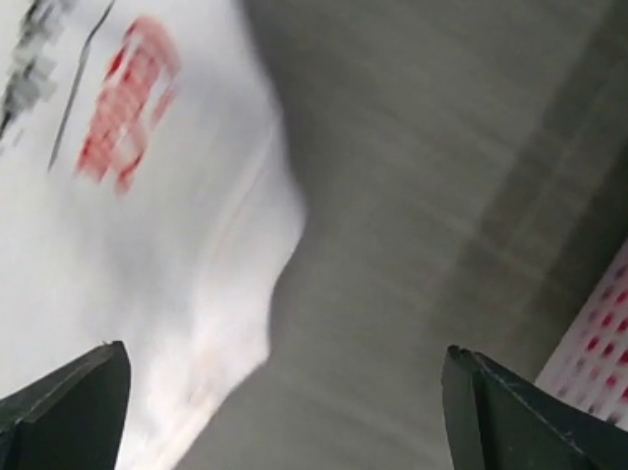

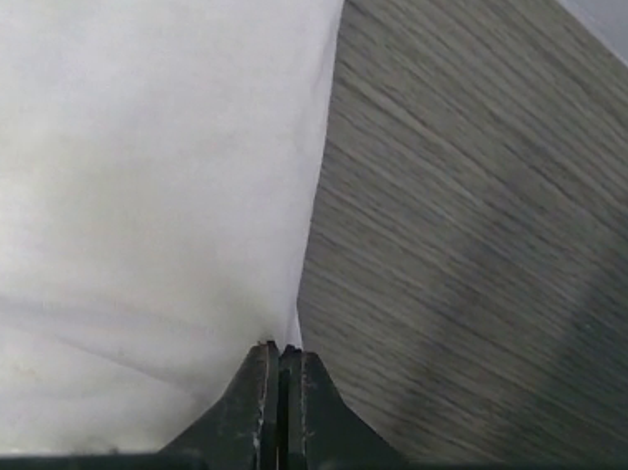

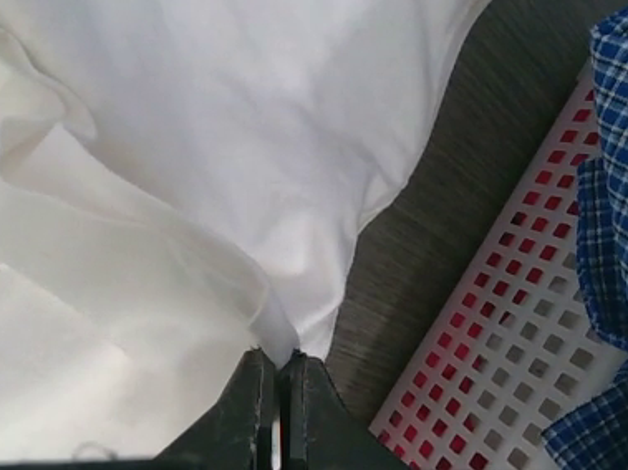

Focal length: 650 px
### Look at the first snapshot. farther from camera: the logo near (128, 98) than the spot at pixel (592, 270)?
no

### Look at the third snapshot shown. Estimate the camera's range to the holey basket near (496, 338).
264 mm

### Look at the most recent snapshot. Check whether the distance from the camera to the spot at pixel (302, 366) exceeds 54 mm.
yes

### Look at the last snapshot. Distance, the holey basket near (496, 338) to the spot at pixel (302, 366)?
159 mm

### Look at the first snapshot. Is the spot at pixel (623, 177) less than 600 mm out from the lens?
yes

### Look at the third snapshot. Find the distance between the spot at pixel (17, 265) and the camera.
191 mm

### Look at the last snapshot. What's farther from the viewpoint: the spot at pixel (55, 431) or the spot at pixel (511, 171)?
the spot at pixel (511, 171)

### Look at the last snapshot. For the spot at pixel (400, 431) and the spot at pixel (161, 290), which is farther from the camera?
the spot at pixel (400, 431)

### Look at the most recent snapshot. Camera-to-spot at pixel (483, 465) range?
235 mm

